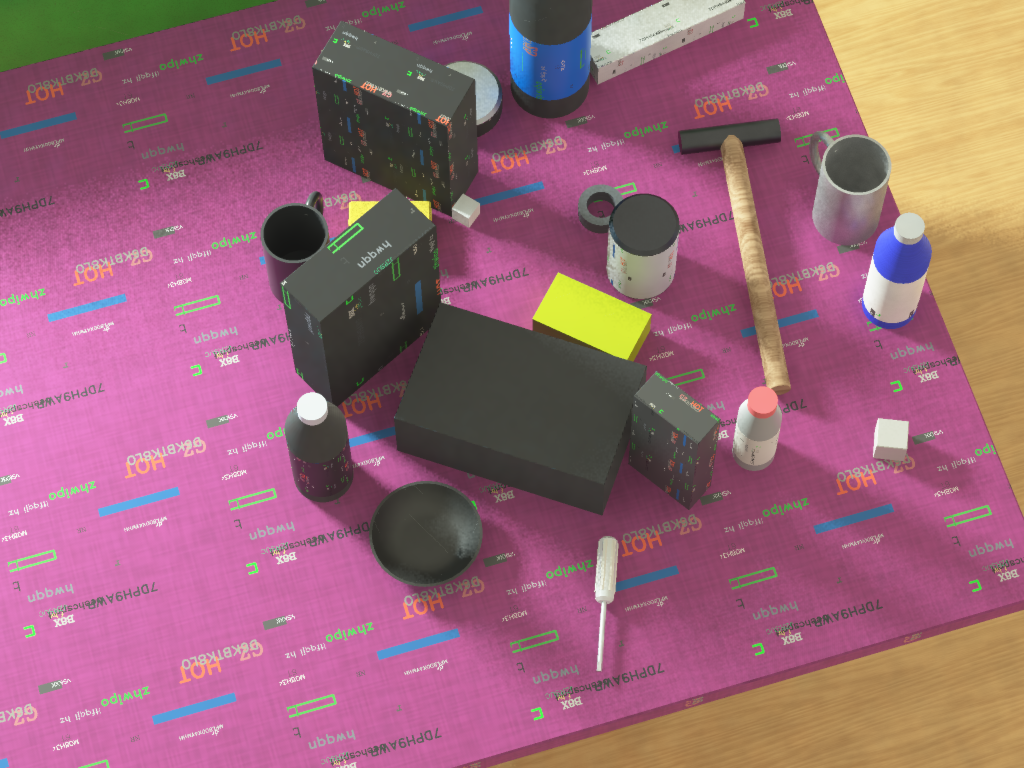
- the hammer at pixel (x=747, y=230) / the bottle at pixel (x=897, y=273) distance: 0.21 m.
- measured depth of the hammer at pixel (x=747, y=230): 3.05 m.
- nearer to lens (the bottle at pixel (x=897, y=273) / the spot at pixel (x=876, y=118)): The bottle at pixel (x=897, y=273).
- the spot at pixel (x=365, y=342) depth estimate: 2.92 m.
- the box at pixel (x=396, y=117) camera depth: 2.94 m.
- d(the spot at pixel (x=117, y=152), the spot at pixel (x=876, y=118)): 1.44 m.
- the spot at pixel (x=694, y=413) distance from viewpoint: 2.80 m.
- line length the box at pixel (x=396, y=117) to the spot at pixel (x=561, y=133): 0.26 m.
